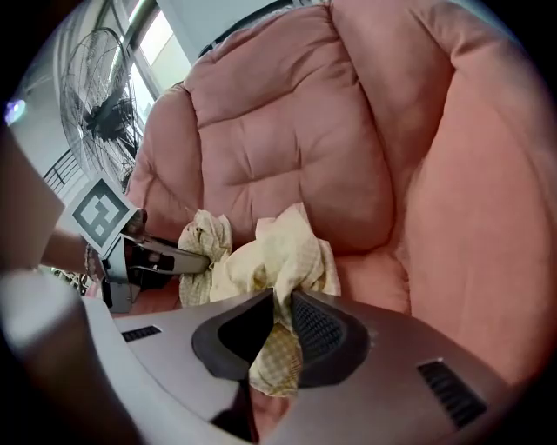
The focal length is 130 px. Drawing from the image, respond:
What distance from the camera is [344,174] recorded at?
151mm

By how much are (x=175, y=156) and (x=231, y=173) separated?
0.508 ft

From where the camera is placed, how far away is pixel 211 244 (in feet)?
0.65

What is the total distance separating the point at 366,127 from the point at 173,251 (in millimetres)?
291

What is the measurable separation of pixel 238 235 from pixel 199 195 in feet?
0.46

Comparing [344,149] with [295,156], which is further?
[295,156]

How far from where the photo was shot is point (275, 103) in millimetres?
179

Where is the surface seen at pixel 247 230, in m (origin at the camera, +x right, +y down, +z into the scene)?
(-0.063, 0.012, 0.246)

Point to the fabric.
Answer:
(283,260)

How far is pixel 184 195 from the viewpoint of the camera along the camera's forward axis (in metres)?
0.25

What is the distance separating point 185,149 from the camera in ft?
0.79

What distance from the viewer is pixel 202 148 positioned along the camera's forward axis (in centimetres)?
24.9

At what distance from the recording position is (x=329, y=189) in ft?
0.54

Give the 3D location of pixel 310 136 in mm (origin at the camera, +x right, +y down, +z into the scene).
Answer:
(42, -126, 164)

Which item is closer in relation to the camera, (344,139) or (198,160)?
(344,139)

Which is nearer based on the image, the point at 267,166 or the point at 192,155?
the point at 267,166

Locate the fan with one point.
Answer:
(104,95)

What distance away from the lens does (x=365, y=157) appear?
0.436ft
